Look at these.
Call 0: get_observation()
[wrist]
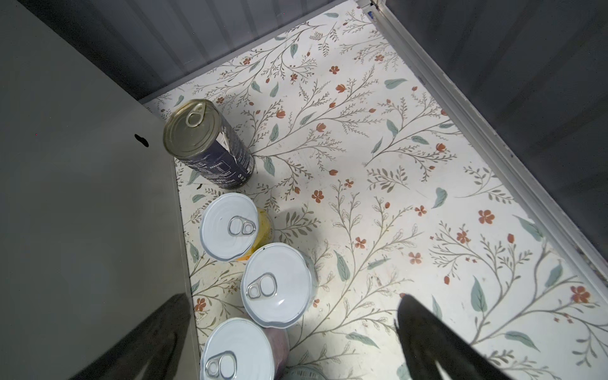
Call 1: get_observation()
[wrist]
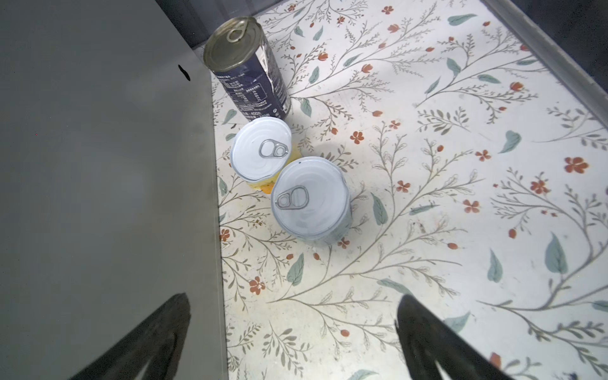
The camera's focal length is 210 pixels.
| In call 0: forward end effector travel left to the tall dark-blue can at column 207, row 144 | 17 centimetres |
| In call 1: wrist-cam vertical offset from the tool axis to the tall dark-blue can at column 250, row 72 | Up 9 centimetres |
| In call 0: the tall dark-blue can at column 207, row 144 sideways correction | Left 9 centimetres |
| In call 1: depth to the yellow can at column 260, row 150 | 24 centimetres |
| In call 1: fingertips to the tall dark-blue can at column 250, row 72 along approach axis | 20 centimetres |
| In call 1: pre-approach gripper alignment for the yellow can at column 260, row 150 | Left 3 centimetres; up 1 centimetre |
